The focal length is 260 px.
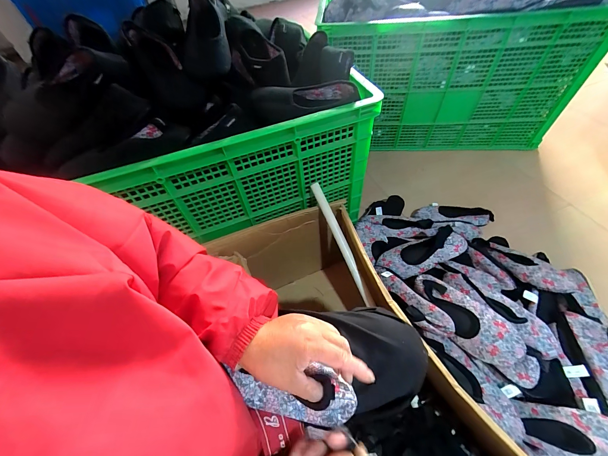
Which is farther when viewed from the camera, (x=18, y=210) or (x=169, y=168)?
(x=169, y=168)

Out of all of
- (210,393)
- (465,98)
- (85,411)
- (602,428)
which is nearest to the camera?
(85,411)

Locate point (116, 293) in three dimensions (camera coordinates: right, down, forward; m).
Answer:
(-0.137, 0.047, 0.191)

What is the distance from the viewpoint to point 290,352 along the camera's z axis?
0.930ft

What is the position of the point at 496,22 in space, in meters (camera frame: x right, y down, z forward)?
(0.635, -0.679, 0.863)

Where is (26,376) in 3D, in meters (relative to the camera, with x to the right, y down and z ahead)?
(-0.160, 0.086, 0.151)

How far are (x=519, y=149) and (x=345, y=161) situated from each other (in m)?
1.05

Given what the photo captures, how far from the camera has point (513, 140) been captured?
1.19 m

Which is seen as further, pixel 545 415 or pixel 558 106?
pixel 558 106

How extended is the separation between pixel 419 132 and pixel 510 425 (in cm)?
106.9

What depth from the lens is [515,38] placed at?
2.917ft

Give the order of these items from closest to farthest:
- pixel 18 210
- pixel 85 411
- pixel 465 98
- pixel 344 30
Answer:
pixel 85 411 < pixel 18 210 < pixel 344 30 < pixel 465 98

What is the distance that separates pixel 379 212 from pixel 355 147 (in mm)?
345

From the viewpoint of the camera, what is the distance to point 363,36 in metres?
0.94

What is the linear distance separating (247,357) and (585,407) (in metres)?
0.73

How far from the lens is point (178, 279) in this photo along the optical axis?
34.3 cm

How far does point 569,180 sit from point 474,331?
3.974 ft

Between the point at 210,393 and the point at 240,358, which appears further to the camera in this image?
the point at 240,358

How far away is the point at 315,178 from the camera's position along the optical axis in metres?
0.71

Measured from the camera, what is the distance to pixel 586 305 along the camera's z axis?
2.182ft

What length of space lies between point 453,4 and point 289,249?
1049mm

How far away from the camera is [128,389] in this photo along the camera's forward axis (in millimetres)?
187

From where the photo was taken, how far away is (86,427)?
160mm
